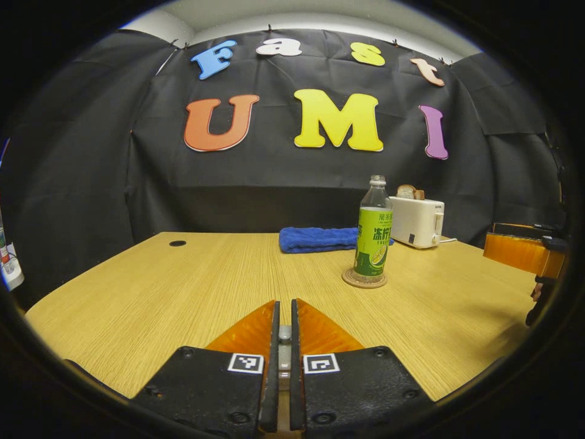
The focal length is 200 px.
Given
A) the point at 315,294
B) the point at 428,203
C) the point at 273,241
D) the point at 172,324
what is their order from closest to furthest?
the point at 172,324
the point at 315,294
the point at 428,203
the point at 273,241

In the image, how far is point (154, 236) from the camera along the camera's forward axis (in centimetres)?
55.1

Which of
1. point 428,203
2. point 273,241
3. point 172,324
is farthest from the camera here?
point 273,241

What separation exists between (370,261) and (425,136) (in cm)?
70.4

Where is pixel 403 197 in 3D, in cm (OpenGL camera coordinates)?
(34.9, 7.9, -53.9)

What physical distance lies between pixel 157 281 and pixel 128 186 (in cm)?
59.9

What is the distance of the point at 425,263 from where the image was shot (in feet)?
1.220

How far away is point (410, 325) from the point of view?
0.592 feet

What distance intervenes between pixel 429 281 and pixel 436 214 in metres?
0.248

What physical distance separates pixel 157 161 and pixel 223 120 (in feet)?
1.042

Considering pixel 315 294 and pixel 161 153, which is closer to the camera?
pixel 315 294

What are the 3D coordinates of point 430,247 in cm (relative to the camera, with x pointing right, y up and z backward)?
(42.2, -9.2, -47.9)

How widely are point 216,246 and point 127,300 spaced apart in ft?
1.060

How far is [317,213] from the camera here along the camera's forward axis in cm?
64.8

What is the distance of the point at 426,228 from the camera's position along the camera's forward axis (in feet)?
1.463

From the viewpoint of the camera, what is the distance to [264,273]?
1.155 feet

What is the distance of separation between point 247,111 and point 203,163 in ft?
0.910

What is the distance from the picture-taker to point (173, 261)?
37.3cm

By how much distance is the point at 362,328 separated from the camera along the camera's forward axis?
19.1 cm

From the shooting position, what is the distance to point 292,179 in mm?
626

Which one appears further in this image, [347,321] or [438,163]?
[438,163]

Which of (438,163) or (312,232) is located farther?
(438,163)

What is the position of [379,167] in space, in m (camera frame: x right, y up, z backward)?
(0.312, 0.210, -0.627)
